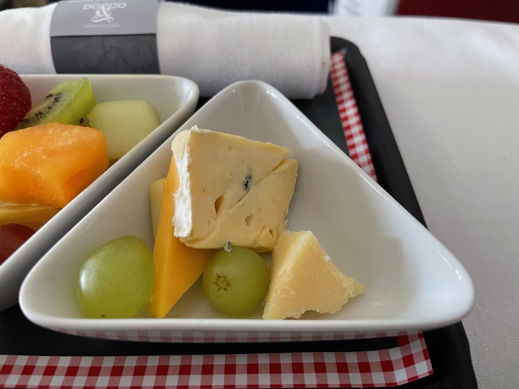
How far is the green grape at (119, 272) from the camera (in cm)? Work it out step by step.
Edges: (118, 237), (118, 318)
Real size ≈ 2.1 cm
Size in the image = 318 - 237 = 81 px
Focal length ≈ 390 px
Distance from the camera = focal length * real size / size in the image = 390 * 2.1 / 81 = 10.1 cm
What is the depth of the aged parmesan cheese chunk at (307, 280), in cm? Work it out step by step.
Edges: (268, 286), (364, 286)
Real size ≈ 2.5 cm
Size in the image = 364 - 268 = 96 px
Distance from the camera = focal length * real size / size in the image = 390 * 2.5 / 96 = 10.2 cm
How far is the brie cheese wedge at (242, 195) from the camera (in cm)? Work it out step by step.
Edges: (195, 125), (195, 248)
Real size ≈ 3.7 cm
Size in the image = 248 - 125 = 123 px
Distance from the camera = focal length * real size / size in the image = 390 * 3.7 / 123 = 11.7 cm
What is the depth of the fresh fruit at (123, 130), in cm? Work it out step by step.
Edges: (105, 140), (155, 111)
Real size ≈ 2.2 cm
Size in the image = sqrt((155 - 105)^2 + (140 - 111)^2) = 58 px
Distance from the camera = focal length * real size / size in the image = 390 * 2.2 / 58 = 14.8 cm
